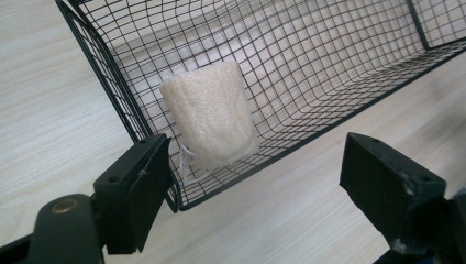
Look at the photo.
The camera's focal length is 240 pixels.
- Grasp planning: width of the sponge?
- 2.1 inches
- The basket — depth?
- 10.7 inches
